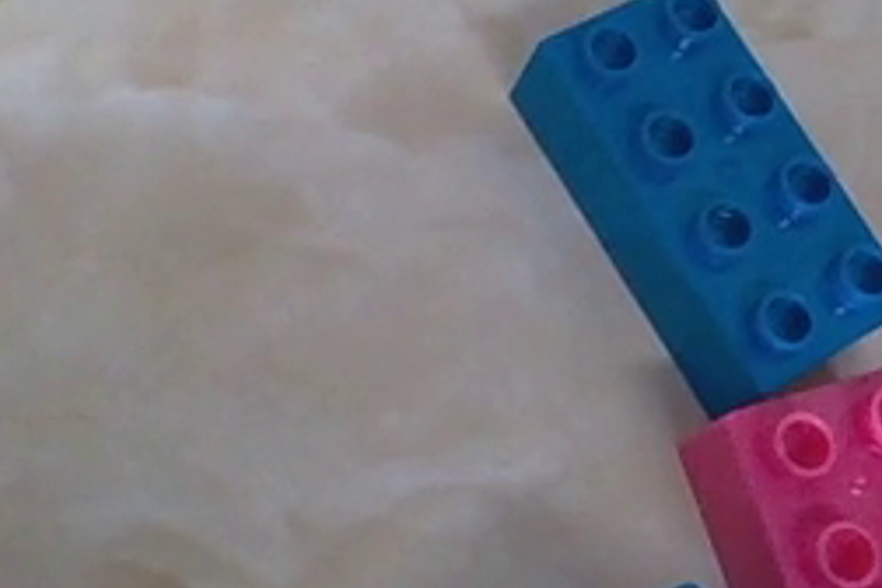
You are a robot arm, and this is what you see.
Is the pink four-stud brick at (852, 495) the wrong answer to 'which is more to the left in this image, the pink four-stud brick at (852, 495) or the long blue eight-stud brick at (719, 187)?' Yes
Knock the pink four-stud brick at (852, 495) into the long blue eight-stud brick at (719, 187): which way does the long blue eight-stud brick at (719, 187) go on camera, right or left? Left
